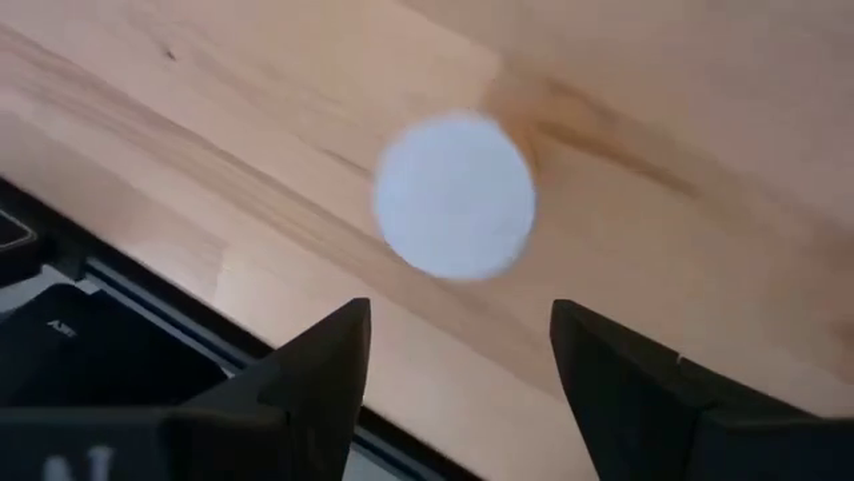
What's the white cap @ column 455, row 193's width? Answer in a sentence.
The real-world width of the white cap @ column 455, row 193 is close to 4.4cm.
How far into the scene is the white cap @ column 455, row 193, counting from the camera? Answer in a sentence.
The white cap @ column 455, row 193 appears at a camera distance of 11.5cm.
